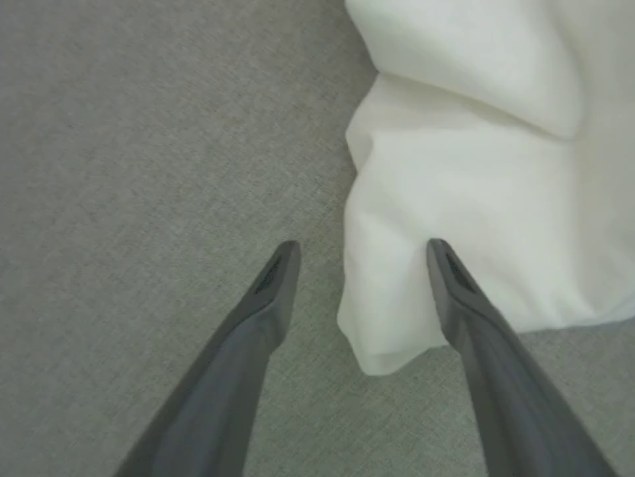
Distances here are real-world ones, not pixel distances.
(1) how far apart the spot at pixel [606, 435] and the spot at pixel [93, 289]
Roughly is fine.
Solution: 254 millimeters.
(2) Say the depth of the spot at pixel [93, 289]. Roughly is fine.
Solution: 162 millimeters.
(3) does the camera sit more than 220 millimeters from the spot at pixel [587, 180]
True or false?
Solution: False.
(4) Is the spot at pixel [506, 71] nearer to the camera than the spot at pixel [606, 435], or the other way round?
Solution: The spot at pixel [506, 71].
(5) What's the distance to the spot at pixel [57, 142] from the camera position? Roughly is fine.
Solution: 165 millimeters.
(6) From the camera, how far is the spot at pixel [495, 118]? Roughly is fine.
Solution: 112 millimeters.
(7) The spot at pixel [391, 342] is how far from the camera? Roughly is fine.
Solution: 122 millimeters.
